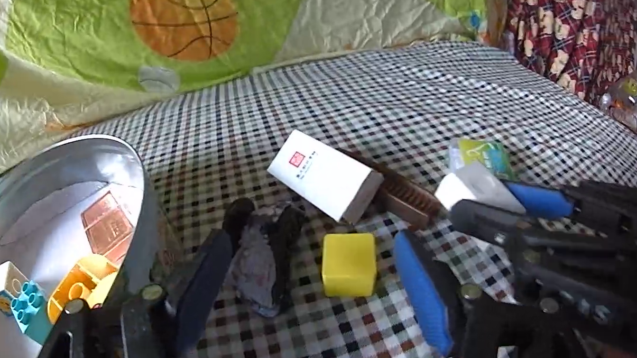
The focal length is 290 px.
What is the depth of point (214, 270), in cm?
9.4
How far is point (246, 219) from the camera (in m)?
0.167
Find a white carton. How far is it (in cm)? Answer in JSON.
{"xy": [331, 180], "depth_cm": 19.2}
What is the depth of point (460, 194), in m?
0.145
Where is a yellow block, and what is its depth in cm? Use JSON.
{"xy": [349, 260], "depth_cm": 14.8}
